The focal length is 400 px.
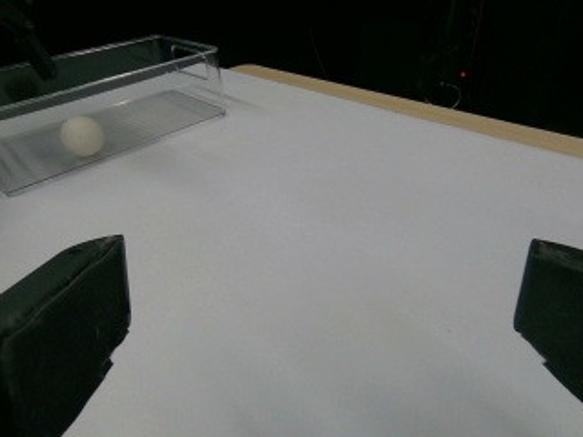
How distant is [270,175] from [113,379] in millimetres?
214

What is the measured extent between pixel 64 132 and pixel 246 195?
0.659 ft

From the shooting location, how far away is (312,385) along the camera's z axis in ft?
0.63

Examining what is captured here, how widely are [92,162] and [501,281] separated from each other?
384mm

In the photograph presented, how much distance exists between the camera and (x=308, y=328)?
0.22 meters

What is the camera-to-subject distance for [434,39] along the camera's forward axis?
156.8 cm

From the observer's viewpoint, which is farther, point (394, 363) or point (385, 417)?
point (394, 363)

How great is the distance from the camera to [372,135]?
41.5cm

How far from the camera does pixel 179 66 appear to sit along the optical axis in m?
0.42

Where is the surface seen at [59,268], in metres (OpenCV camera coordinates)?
(-0.041, 0.009, 0.069)

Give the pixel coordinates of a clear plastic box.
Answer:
(170, 55)

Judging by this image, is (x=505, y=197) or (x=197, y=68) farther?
(x=197, y=68)

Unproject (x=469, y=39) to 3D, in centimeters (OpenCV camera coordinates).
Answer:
(69.4, -70.3, 155.7)

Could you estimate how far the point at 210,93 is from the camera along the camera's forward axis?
47.3 centimetres

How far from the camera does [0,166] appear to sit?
401 mm

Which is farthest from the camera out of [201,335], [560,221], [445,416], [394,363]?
[560,221]

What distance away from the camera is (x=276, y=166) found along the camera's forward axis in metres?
0.38

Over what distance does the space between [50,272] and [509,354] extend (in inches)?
8.15

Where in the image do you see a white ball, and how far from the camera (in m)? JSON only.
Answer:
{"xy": [82, 135], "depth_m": 0.393}
